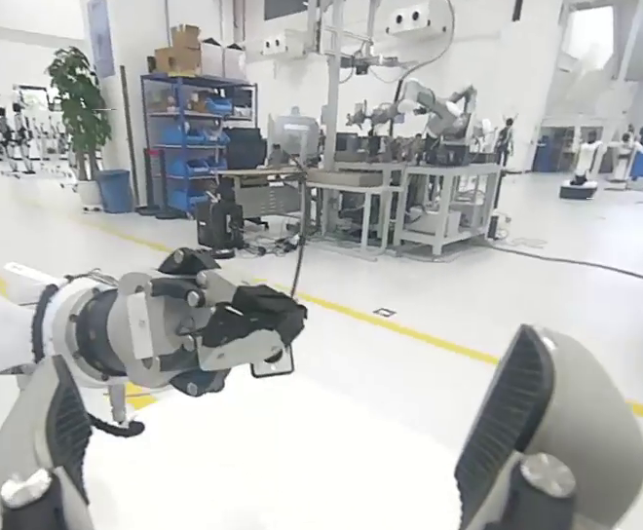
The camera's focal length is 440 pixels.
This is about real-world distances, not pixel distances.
Measured point to point, the point at (201, 32) and the point at (606, 289) are 437 cm apart.
Relative to the camera, the point at (599, 316) sits at a depth of 292 cm.
The scene depth at the point at (406, 371) is 214 cm.
